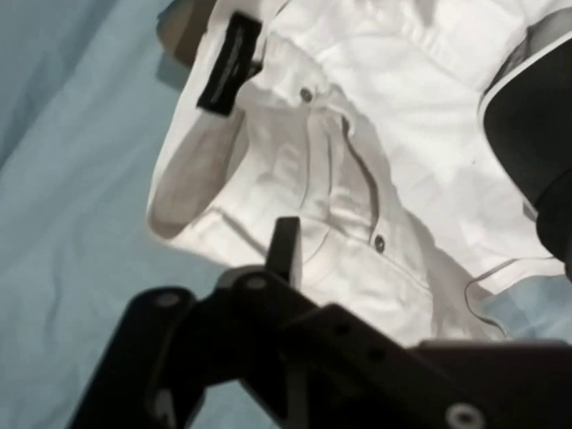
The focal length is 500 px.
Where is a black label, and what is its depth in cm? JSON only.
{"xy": [235, 68], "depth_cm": 26.7}
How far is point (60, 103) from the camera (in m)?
0.375
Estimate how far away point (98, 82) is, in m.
0.361
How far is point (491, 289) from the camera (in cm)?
46.9
